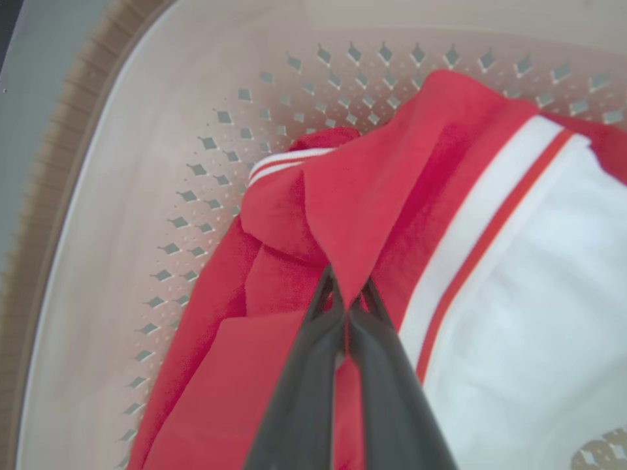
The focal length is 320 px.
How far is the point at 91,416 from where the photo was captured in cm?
14.6

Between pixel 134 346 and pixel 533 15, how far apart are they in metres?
0.21

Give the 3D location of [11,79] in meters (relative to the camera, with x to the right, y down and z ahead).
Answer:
(-0.354, -0.182, 0.398)

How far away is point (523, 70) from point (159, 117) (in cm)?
14.3

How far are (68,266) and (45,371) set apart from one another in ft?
0.14

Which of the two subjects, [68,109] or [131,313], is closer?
[68,109]

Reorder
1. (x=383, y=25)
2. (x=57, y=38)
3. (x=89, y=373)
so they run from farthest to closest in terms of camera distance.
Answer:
(x=57, y=38)
(x=89, y=373)
(x=383, y=25)

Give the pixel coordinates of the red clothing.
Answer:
(358, 196)

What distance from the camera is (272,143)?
19.0 centimetres

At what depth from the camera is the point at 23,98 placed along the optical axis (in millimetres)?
387

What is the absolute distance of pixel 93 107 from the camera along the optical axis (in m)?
0.12

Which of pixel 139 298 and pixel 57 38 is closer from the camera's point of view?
pixel 139 298

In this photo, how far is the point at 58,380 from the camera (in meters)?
0.13

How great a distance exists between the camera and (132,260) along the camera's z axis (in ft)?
0.50

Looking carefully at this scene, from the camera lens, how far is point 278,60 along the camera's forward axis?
0.14 metres

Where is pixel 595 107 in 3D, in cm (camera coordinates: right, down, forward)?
(10.3, -4.7, 10.3)

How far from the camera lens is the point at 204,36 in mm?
124

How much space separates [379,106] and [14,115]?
1.458ft
